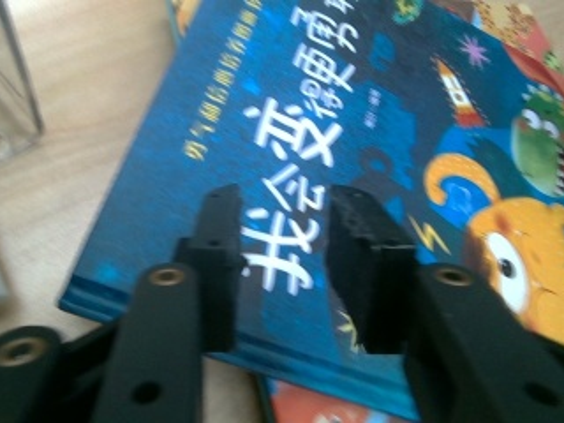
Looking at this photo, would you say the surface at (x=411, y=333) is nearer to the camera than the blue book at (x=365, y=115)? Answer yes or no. Yes
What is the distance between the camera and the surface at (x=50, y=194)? Approximately 14.3 cm.
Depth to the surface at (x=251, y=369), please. 12.4 cm, roughly.
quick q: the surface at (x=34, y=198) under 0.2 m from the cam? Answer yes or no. Yes
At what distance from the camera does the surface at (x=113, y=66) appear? Its depth is about 17.1 cm.
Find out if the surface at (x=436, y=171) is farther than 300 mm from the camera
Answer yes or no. No
